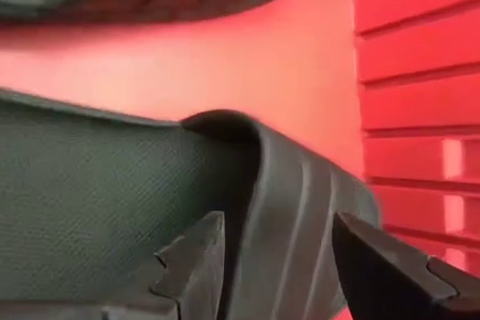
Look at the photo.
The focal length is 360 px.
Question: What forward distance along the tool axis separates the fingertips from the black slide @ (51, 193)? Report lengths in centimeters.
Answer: around 1.8 centimeters

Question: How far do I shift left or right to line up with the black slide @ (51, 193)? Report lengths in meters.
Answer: 0.079 meters to the left

